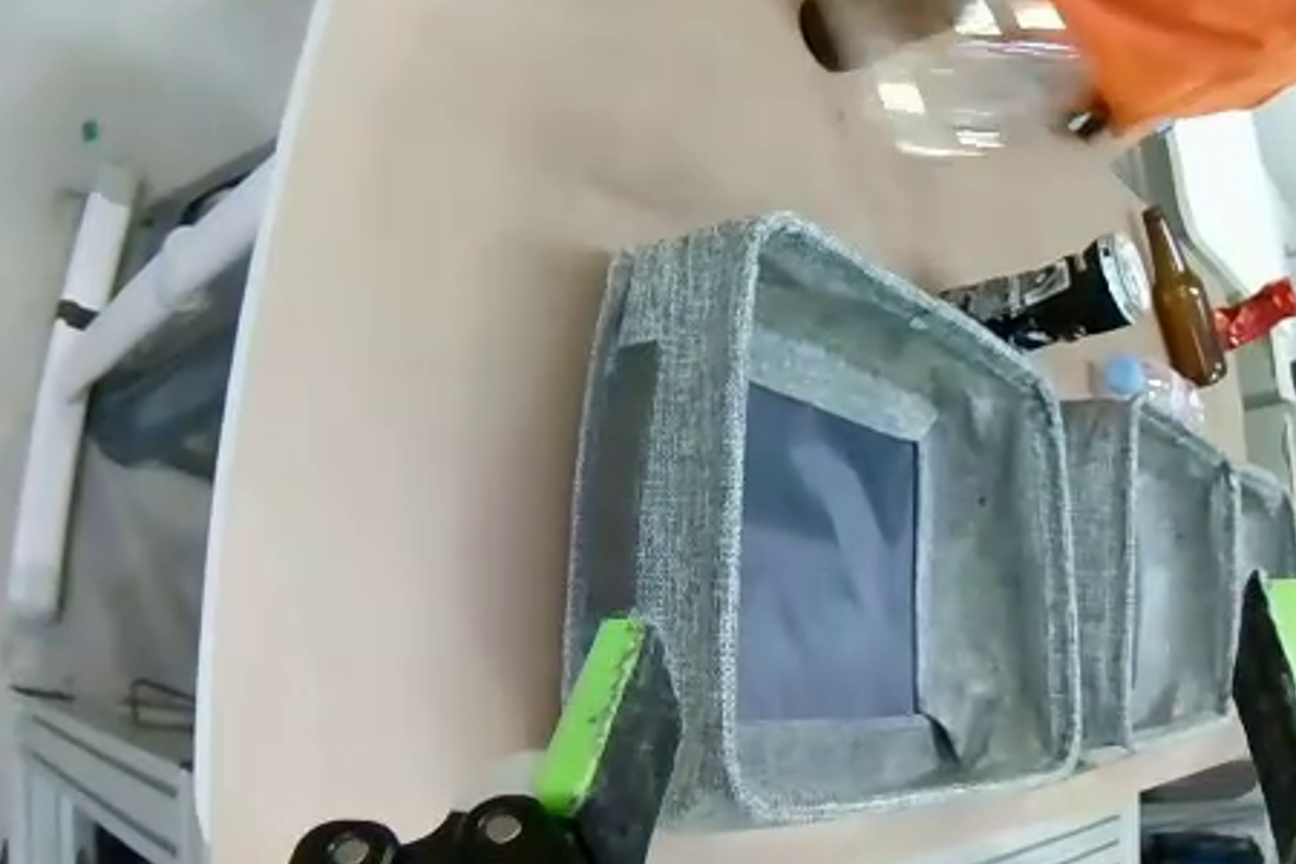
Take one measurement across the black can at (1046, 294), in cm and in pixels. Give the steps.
Real size ≈ 4.6 cm
Opposite edges: (1038, 268), (1063, 341)
Size in pixels = sqrt((1063 - 1038)^2 + (341 - 268)^2) = 77 px
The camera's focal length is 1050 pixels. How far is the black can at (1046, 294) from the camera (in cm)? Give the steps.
Depth = focal length * real size / size in pixels = 1050 * 4.6 / 77 = 62.7 cm
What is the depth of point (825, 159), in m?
0.601
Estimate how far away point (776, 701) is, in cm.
46.0
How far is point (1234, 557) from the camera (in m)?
0.794
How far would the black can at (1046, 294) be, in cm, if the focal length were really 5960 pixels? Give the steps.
Depth = focal length * real size / size in pixels = 5960 * 4.6 / 77 = 356.1 cm
